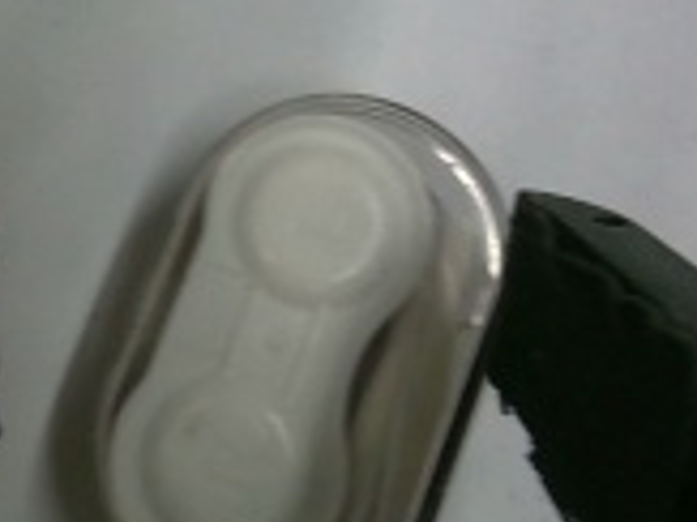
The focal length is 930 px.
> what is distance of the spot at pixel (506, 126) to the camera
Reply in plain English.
Its depth is about 5.3 inches.
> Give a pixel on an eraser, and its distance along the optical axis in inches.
I can't find the eraser in this picture.
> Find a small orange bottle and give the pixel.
There isn't a small orange bottle in this view.
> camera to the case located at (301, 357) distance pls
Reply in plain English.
I'd say 4.2 inches.
